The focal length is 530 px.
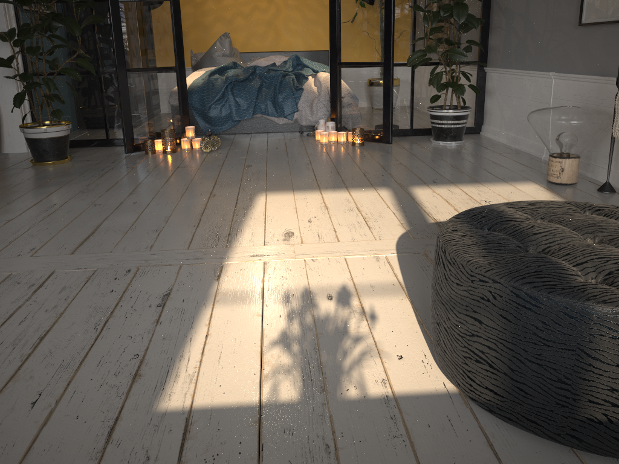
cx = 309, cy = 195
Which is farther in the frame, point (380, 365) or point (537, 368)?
point (380, 365)

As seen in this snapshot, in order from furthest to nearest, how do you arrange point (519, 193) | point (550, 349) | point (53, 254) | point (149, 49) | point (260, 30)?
point (260, 30) → point (149, 49) → point (519, 193) → point (53, 254) → point (550, 349)

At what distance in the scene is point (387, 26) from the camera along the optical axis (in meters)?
4.22

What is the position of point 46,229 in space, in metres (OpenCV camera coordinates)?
(-1.23, 0.16, 2.50)

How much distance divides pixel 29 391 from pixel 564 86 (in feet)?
11.3

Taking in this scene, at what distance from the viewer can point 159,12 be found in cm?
433

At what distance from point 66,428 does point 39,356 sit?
351 millimetres

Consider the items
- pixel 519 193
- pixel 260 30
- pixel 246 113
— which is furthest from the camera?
pixel 260 30

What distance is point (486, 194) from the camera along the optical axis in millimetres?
2914

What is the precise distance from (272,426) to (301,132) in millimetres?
4131

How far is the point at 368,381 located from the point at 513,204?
2.19 ft

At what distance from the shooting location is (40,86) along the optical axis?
3934 mm

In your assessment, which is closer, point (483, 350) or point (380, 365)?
point (483, 350)

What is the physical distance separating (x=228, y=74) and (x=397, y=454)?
15.6ft

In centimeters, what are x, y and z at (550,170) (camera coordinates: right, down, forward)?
(139, -14, 308)

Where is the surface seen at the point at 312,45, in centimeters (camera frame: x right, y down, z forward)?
(4, -201, 718)

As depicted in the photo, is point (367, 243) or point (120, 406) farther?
point (367, 243)

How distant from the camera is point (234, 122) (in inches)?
203

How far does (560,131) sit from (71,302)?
8.24 feet

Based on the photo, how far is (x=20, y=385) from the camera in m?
1.32

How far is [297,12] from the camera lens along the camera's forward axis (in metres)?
7.06

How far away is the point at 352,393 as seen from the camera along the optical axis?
4.13ft

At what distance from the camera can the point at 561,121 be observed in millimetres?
2849
